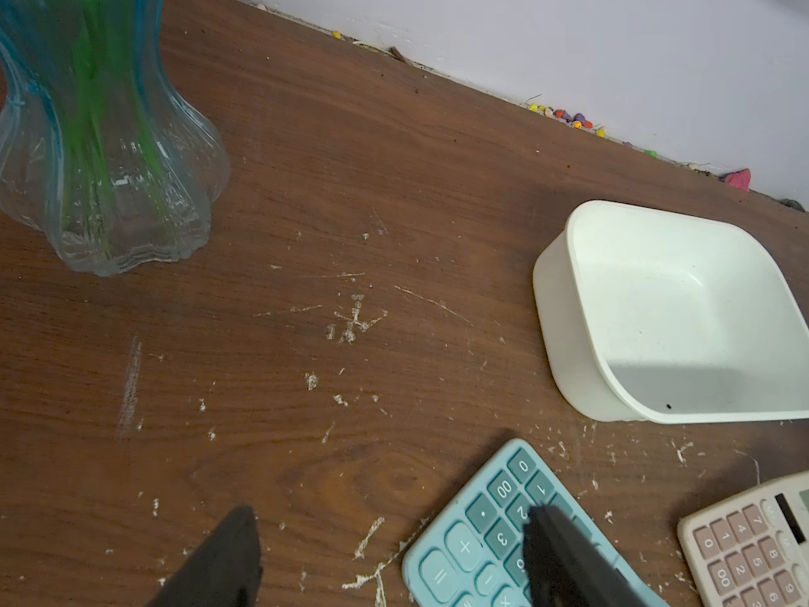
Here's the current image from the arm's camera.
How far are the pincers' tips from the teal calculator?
189 millimetres
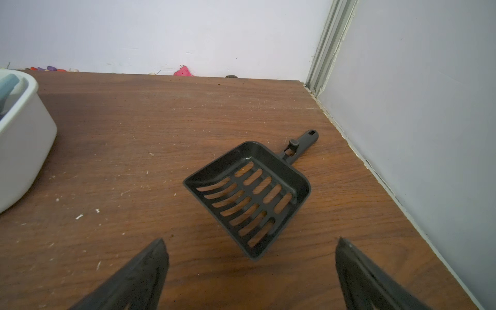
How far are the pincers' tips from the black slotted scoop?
117 millimetres
